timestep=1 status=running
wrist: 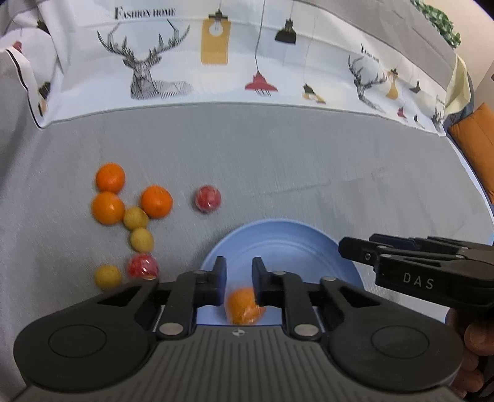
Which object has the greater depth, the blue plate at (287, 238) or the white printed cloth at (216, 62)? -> white printed cloth
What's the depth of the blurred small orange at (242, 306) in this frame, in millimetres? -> 193
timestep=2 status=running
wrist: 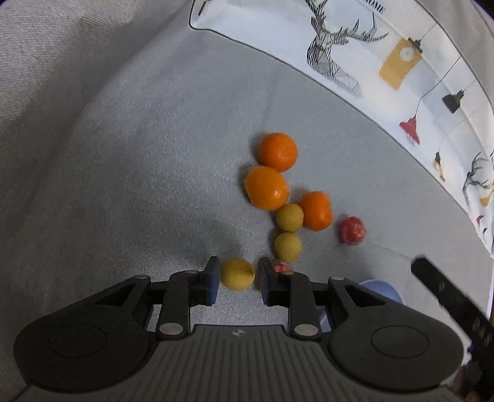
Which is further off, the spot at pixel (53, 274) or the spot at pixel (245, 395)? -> spot at pixel (53, 274)
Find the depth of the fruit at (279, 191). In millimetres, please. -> 198
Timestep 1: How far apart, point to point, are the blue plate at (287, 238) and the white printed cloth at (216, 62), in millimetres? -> 404
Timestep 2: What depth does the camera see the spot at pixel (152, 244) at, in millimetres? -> 176
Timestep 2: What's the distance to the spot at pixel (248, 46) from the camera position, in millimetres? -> 270
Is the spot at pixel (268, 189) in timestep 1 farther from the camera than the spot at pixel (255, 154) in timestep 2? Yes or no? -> yes
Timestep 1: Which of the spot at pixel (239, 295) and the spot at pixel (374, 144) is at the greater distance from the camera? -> spot at pixel (374, 144)
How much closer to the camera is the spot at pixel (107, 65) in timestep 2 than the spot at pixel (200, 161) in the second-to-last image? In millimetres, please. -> 189
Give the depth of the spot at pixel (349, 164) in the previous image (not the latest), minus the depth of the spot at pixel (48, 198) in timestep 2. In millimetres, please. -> 253
